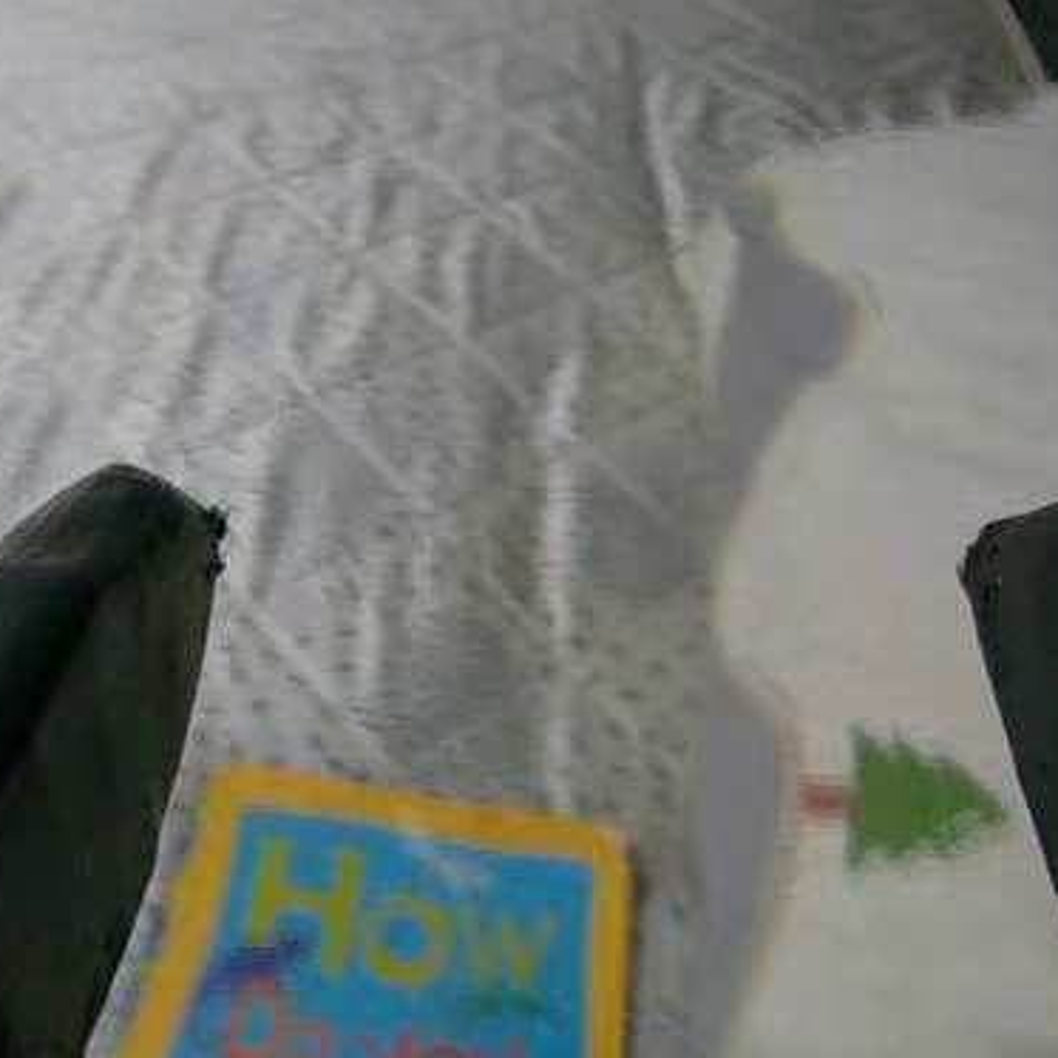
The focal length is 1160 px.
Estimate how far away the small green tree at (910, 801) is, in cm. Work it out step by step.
Physical span ≈ 3.9 cm
Edge pixels: (854, 798), (1001, 807)
Span in pixels = √((1001 − 854)² + (807 − 798)²) = 147 px
Distance = focal length × physical span / span in pixels = 1160 × 3.9 / 147 = 30.8 cm
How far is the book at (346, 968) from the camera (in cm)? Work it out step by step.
Physical span ≈ 16.4 cm
Edge pixels: (148, 968), (628, 968)
Span in pixels = 628 − 148 = 480 px
Distance = focal length × physical span / span in pixels = 1160 × 16.4 / 480 = 39.6 cm
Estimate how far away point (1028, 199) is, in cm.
48.6
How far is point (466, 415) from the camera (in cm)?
59.8
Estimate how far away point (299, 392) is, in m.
0.598
